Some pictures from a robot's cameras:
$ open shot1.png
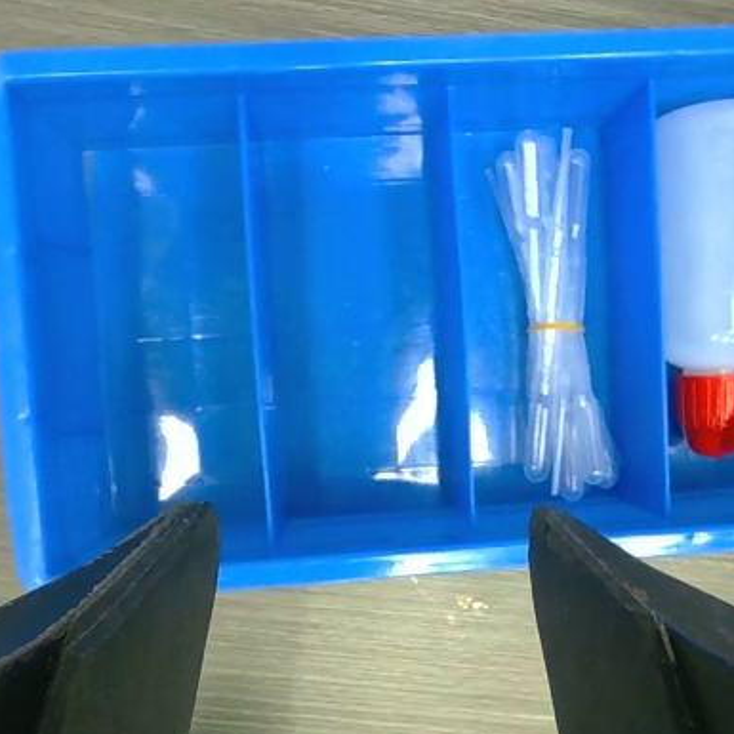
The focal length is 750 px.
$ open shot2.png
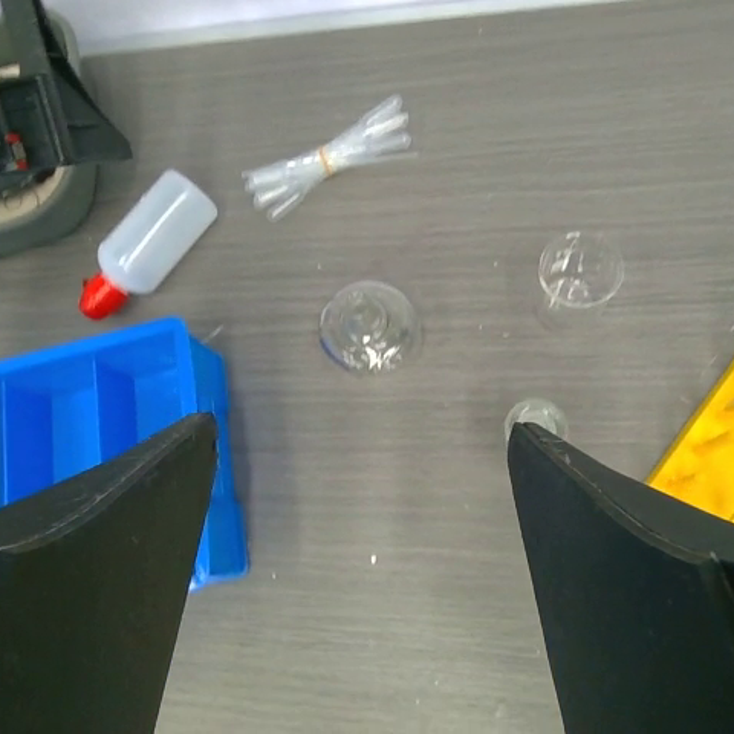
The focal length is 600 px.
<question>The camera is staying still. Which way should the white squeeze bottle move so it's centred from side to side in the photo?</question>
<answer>right</answer>
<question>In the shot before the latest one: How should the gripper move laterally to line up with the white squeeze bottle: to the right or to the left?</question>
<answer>right</answer>
